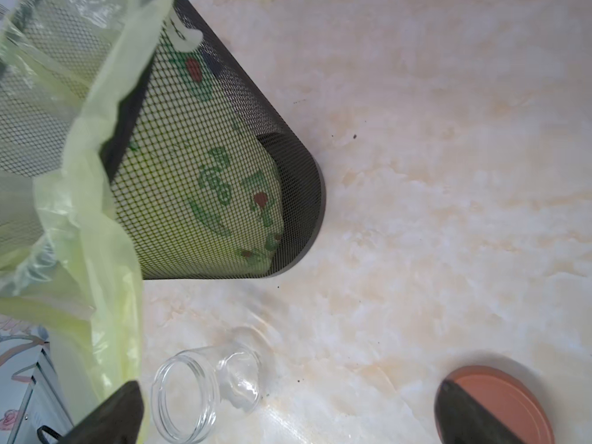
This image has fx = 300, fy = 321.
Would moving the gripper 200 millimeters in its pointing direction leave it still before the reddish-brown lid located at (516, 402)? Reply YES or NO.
NO
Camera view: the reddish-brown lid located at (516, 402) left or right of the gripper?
right
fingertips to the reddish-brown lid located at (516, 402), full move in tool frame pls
right: 181 millimeters, down: 130 millimeters and forward: 95 millimeters
